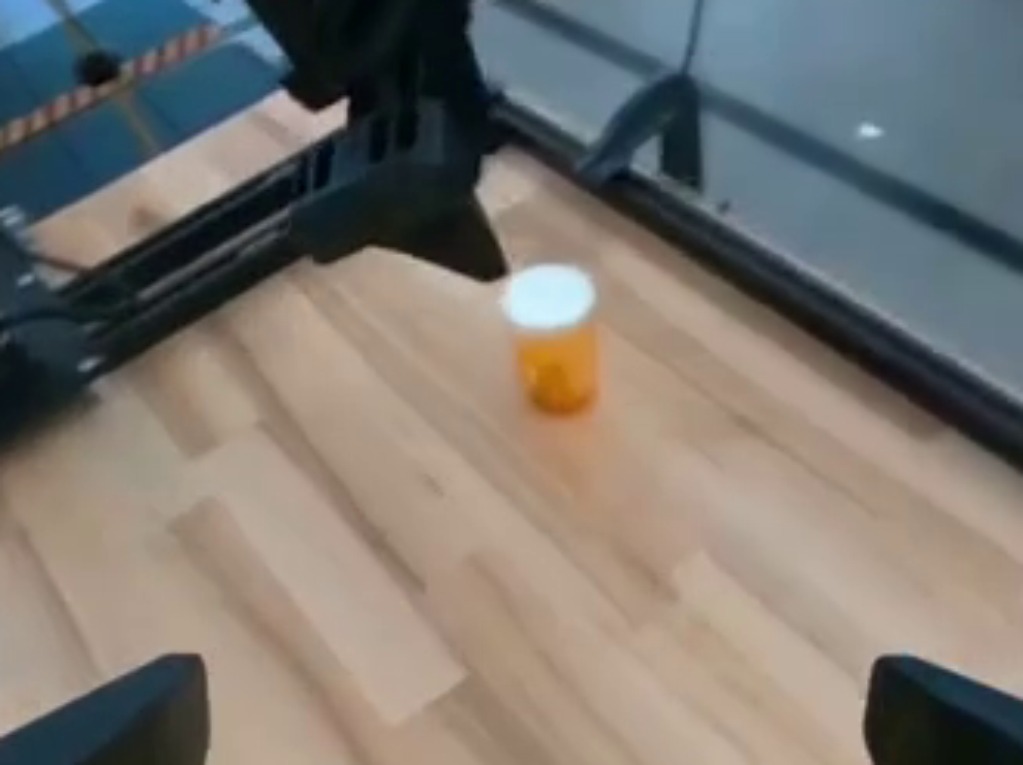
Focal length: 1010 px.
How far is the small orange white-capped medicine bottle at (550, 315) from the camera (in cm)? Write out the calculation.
Actual span: about 7.3 cm
Edges: (550, 264), (550, 410)
Apparent span = 410 - 264 = 146 px
Distance from the camera = focal length * actual span / apparent span = 1010 * 7.3 / 146 = 50.5 cm
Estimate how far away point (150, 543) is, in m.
0.523
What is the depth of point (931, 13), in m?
2.259
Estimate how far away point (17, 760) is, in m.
0.078
